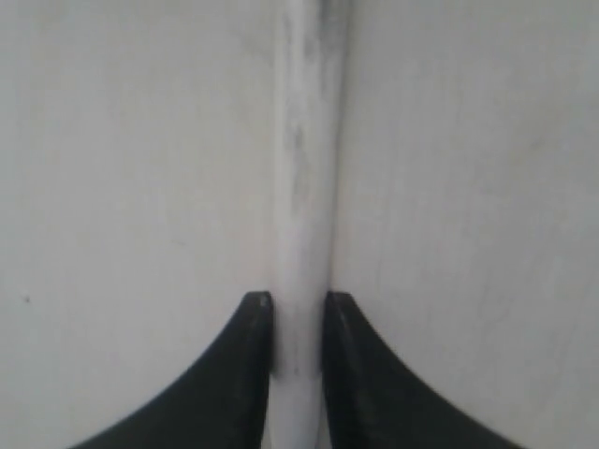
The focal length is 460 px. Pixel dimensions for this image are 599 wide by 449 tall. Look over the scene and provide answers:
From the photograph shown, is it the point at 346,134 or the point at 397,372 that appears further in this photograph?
the point at 346,134

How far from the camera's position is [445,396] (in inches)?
4.84

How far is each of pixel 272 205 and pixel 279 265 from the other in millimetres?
16

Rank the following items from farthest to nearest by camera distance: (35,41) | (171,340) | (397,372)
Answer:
(171,340)
(35,41)
(397,372)

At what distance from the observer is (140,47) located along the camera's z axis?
117mm

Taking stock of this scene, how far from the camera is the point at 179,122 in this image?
0.395 ft

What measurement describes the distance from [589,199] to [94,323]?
0.148 m

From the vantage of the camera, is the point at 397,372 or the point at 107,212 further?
the point at 107,212

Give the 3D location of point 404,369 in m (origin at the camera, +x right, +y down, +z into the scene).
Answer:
(0.019, 0.029, 0.082)

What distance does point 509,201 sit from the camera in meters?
0.101

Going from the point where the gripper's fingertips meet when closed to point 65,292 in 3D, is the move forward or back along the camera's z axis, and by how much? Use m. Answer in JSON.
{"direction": "forward", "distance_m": 0.037}

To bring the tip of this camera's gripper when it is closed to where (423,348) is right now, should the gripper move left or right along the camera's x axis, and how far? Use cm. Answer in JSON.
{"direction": "right", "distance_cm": 3.1}

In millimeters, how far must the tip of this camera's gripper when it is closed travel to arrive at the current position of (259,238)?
26

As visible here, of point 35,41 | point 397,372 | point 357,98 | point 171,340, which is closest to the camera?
point 397,372

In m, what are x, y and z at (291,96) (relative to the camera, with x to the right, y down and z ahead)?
(-0.001, -0.024, 0.105)

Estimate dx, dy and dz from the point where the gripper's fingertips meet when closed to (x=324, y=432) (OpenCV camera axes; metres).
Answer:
(0.006, 0.033, 0.012)

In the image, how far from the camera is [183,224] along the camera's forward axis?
131 millimetres

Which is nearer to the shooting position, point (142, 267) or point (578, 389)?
point (578, 389)

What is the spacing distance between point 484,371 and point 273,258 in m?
0.060

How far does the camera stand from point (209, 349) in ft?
0.286

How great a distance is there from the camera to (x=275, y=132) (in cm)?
11.2

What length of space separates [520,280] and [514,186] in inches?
0.89

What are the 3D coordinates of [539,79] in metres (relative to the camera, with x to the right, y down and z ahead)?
(0.048, -0.024, 0.092)

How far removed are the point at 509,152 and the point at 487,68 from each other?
0.018m

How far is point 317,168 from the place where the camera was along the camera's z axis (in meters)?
0.108

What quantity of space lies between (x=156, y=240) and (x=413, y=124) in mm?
81

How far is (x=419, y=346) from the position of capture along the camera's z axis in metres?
0.120
